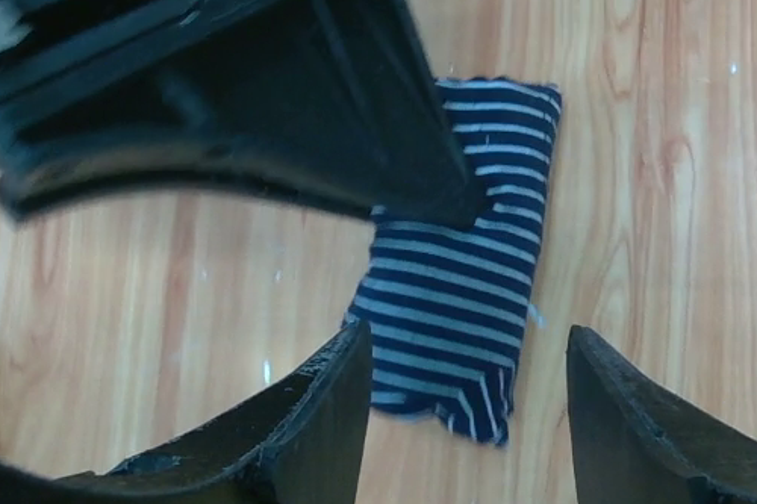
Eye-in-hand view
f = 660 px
Query: Would the striped cloth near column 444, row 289 remain out ahead of the end effector after it moves 0.051 m forward? Return a boolean.
Result: False
